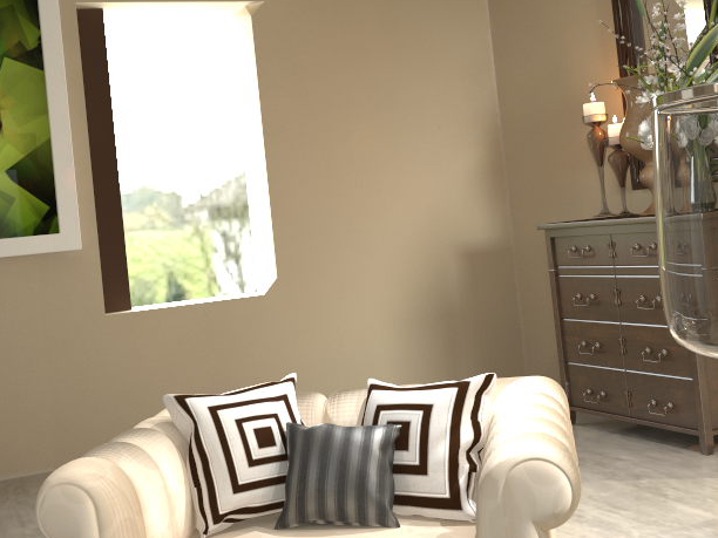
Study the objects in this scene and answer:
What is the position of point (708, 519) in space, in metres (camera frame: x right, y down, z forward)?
(0.94, 0.67, 2.88)

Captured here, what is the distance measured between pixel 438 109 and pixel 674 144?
402cm

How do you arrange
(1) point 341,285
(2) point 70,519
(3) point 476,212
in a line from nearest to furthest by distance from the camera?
(2) point 70,519, (1) point 341,285, (3) point 476,212

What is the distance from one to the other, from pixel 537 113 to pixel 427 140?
21.2 inches

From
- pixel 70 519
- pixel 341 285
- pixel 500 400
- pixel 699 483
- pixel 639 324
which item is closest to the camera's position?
pixel 70 519

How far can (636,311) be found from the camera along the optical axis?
3.80 metres

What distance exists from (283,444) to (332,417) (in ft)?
0.53

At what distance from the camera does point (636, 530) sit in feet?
9.35

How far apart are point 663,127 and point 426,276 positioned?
12.9 ft

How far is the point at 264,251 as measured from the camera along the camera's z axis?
4.82m

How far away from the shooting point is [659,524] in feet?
9.45

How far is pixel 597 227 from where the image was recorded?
12.9ft

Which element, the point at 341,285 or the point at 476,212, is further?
the point at 476,212

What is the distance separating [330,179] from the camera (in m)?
4.82

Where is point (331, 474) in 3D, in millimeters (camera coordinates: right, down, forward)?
(-49, 358, 1849)

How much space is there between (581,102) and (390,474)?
10.2ft

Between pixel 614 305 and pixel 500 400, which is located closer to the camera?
pixel 500 400

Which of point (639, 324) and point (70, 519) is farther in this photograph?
point (639, 324)

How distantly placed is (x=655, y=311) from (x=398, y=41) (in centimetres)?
196

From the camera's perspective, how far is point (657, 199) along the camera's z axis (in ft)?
3.77

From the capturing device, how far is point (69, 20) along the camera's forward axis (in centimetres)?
430

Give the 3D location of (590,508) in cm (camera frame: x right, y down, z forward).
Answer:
(67, 69, 309)

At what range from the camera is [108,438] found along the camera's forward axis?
172 inches
